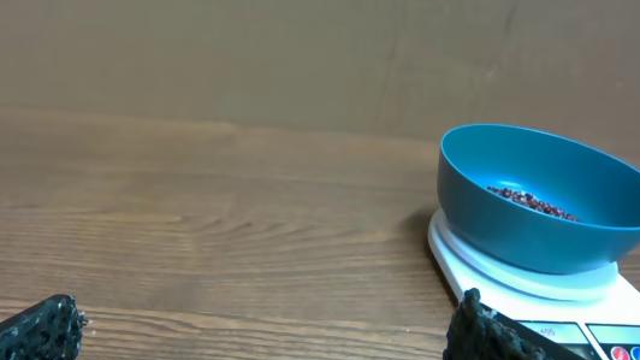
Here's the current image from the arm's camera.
- For the next grasp on the scale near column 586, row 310, shift left or shift right?
- Right
- For the next grasp on the blue bowl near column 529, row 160, shift left or shift right?
- Right
- Along the tool's pointing axis, how far past the tip is the blue bowl? Roughly is fine.
- 291 millimetres
